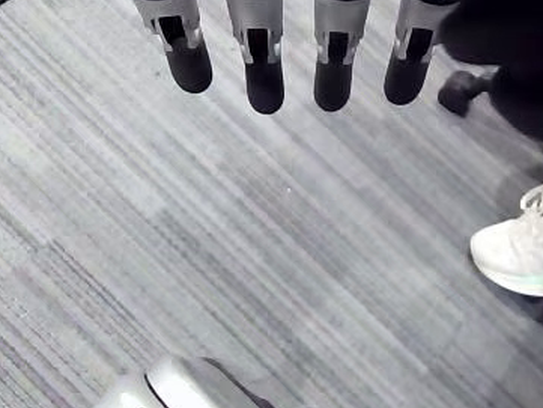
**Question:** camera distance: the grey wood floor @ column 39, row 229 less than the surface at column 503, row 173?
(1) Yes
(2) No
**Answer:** 1

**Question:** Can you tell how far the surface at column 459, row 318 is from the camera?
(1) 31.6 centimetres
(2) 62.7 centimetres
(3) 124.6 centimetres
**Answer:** 2

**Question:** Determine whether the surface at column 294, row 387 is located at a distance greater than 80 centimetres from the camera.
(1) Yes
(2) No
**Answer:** 2

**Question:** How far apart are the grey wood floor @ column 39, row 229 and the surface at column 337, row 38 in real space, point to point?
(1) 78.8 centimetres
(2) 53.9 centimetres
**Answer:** 2

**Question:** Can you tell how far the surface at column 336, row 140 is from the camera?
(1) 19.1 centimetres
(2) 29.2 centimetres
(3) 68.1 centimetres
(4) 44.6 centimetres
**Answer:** 3

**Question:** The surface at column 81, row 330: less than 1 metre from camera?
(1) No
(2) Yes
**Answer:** 2

